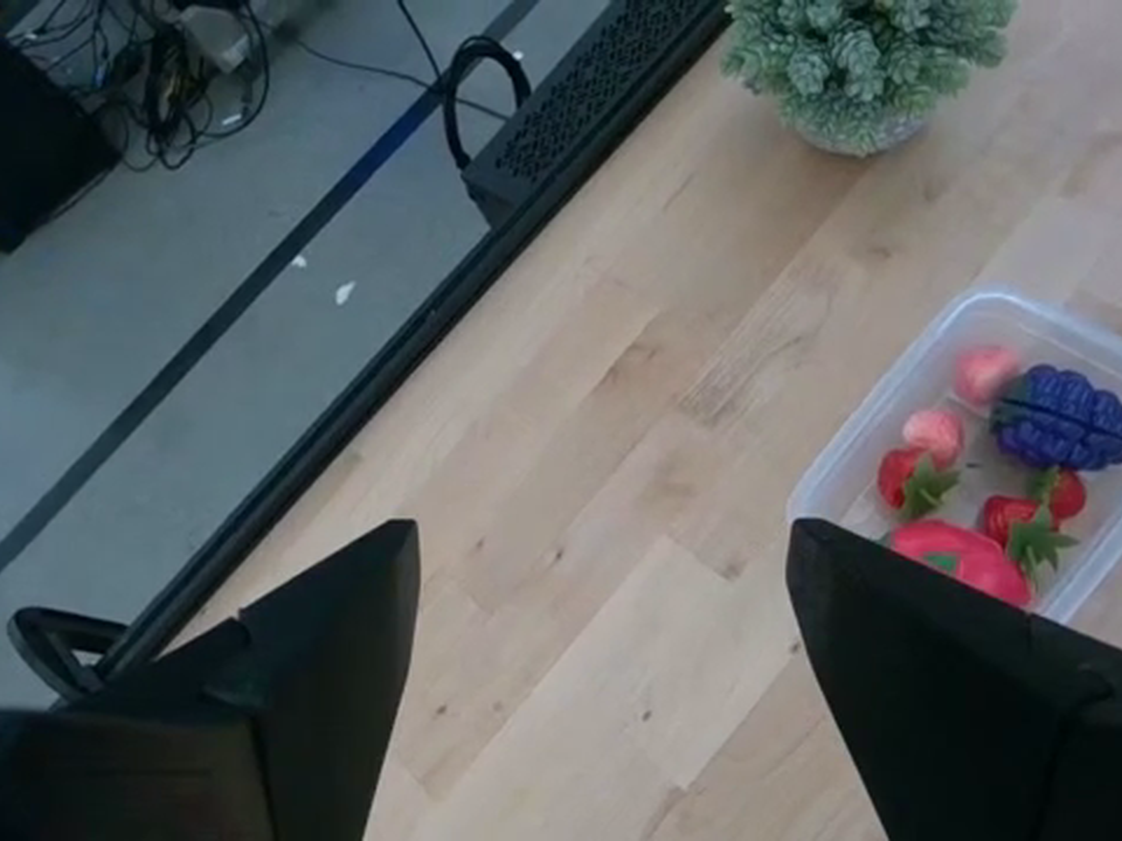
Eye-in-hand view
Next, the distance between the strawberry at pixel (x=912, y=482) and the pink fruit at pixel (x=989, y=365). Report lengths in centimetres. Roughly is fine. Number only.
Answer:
8
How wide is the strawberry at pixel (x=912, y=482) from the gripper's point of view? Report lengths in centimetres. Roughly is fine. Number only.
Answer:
3
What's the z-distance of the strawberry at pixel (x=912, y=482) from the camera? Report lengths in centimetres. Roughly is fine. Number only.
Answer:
37
